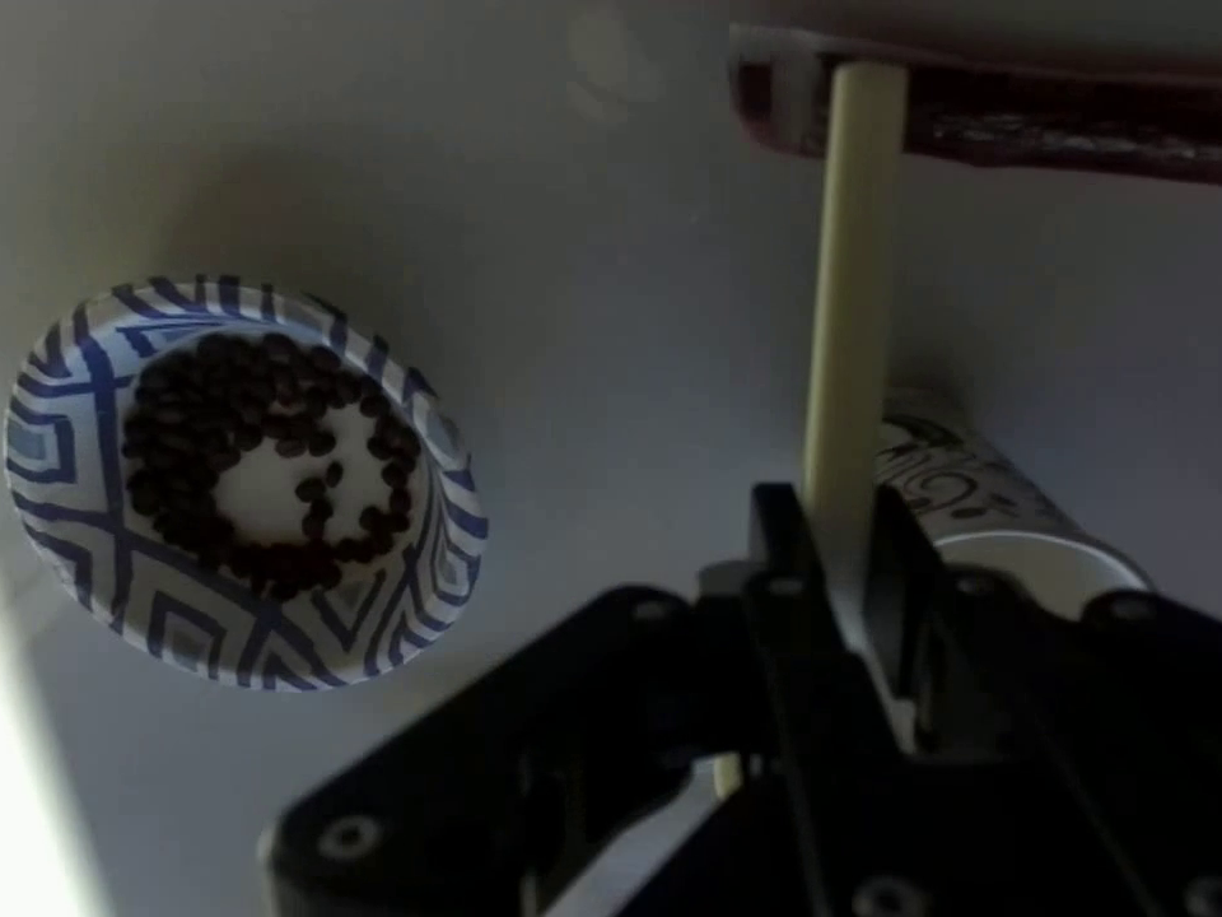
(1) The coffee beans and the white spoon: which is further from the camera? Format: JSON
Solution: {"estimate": "coffee beans"}
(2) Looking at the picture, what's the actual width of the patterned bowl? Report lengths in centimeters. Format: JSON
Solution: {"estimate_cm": 14.3}
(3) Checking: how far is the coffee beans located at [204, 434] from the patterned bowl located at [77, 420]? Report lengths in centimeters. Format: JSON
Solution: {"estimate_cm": 3.6}
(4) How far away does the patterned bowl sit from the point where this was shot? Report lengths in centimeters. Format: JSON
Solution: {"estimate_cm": 28.6}
